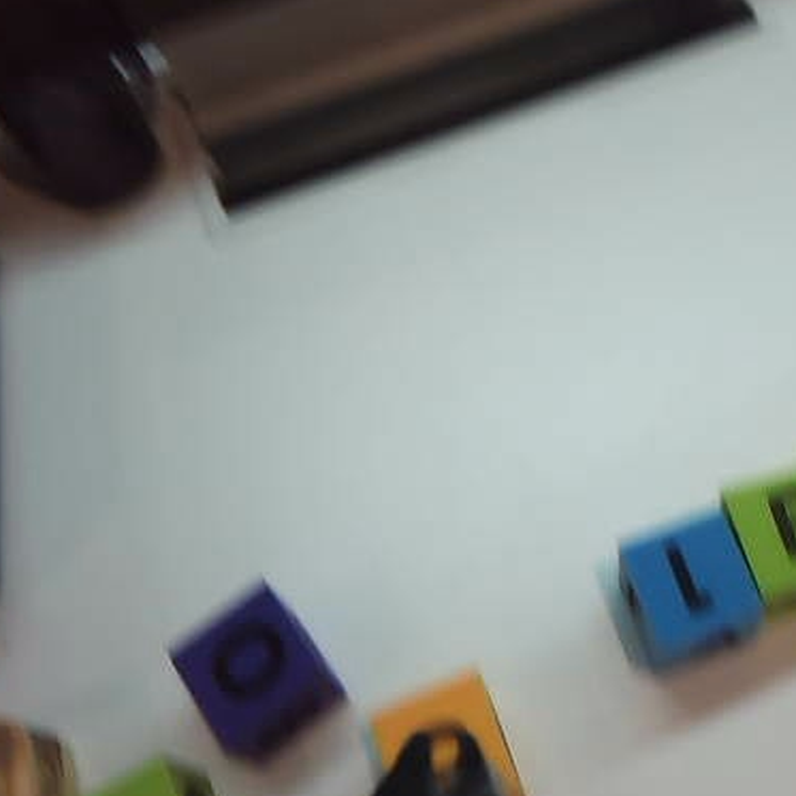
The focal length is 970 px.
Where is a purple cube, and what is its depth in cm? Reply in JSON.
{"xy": [255, 673], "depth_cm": 42.3}
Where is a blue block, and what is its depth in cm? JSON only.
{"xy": [686, 581], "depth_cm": 43.0}
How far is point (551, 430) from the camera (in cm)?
52.5
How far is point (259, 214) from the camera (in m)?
0.61
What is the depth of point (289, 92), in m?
0.65
